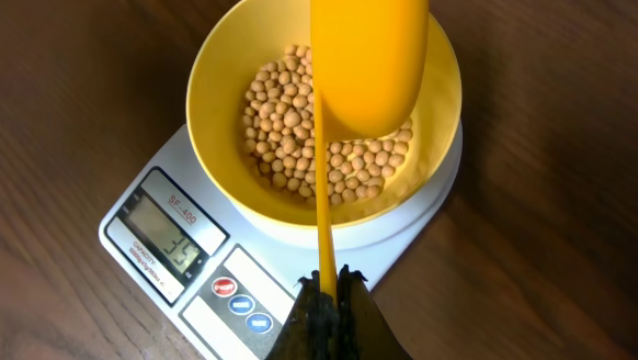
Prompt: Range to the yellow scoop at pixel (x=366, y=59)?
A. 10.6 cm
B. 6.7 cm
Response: A. 10.6 cm

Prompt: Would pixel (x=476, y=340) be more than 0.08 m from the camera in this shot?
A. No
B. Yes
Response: B. Yes

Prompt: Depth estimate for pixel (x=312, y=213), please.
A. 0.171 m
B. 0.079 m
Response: A. 0.171 m

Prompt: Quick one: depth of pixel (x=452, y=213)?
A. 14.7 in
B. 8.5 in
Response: B. 8.5 in

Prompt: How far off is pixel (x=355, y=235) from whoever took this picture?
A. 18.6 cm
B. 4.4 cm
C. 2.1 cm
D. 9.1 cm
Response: A. 18.6 cm

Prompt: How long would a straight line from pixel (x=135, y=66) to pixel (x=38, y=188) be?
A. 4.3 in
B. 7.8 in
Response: A. 4.3 in

